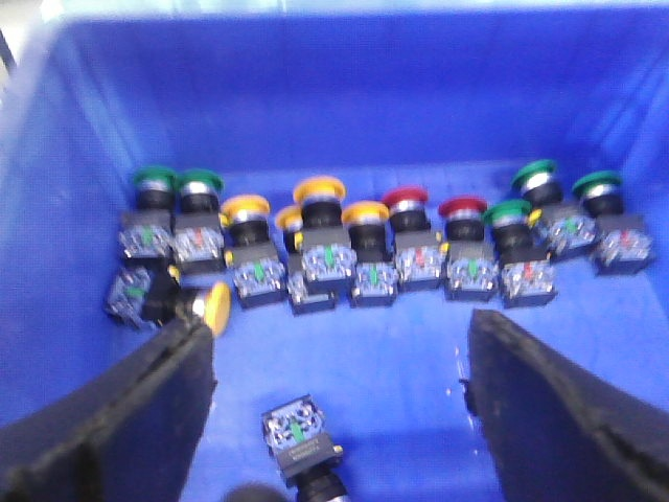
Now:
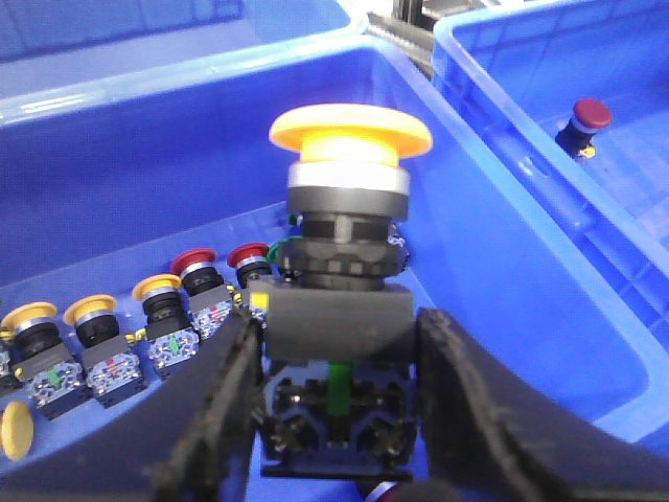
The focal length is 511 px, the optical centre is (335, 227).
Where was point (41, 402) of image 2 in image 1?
[243, 290]
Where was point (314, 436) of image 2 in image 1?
moved
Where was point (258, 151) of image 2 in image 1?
[502, 101]
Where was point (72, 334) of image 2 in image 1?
[279, 238]
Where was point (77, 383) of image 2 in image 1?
[278, 283]
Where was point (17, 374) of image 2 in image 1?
[227, 259]
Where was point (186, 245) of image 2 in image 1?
[394, 182]
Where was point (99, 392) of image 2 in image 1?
[297, 300]
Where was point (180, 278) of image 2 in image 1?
[389, 212]
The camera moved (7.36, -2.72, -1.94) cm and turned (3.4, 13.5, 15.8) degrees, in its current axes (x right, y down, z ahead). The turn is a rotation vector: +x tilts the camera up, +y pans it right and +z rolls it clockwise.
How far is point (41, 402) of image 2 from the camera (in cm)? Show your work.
Same point in image 1: (243, 290)
Lens distortion: small
Without the rotation = (243, 290) rotated by (-3.4, -13.5, -15.8) degrees = (138, 368)
Disparity in x = 138 - 41 = 97 px
Pixels from centre = 138 - 335 = -197 px
Depth = (focal length * move right - pixels from centre * move ahead) / disparity = (511 * 7.36 - (-197) * (-1.94)) / 97 = (3760.96 - 382.18) / 97 = 3378.78 / 97 = 34.8 cm
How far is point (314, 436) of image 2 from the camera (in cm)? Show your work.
Same point in image 1: it moved, so can't triangulate
Depth ~ 10.7 cm
